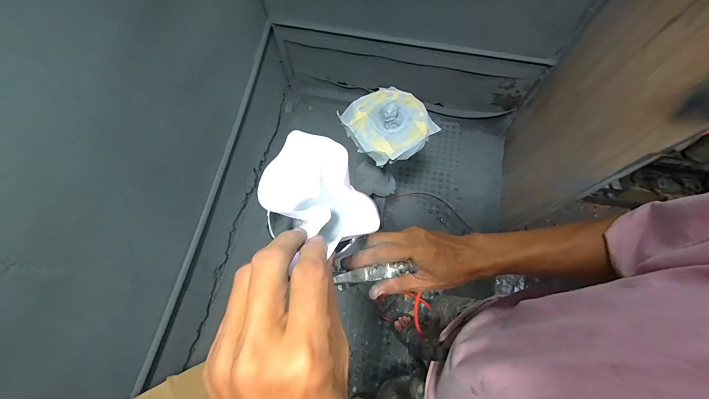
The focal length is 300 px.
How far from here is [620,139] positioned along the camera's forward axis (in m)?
0.790

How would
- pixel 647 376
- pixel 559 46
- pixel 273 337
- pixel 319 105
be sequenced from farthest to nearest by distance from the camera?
pixel 319 105, pixel 559 46, pixel 647 376, pixel 273 337

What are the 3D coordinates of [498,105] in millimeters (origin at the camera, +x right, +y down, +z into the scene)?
(710, -465, 1486)

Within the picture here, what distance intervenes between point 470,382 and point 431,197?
122.3cm

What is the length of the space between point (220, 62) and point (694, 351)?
1.380 metres

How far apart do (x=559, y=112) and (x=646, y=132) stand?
38.9cm

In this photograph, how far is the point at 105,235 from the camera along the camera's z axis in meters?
0.809

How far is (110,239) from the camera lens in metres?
0.824

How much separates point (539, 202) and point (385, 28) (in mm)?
938

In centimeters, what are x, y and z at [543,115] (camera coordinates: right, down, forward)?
(72.8, -32.1, 115.9)

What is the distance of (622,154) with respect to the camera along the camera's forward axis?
76.4 centimetres

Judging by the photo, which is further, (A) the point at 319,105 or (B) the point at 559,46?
(A) the point at 319,105

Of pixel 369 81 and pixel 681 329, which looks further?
pixel 369 81

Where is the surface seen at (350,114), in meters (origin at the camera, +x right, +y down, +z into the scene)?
(-0.009, -0.178, 0.629)

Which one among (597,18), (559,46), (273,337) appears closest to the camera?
(273,337)

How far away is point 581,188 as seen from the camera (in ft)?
2.949

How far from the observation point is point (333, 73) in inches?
64.32

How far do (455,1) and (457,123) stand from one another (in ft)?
2.186

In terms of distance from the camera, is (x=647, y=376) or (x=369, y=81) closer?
(x=647, y=376)

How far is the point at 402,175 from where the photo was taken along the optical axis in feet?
5.120

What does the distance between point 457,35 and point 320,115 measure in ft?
2.547

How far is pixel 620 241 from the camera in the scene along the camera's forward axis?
0.336 m

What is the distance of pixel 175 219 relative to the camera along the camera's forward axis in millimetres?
1066
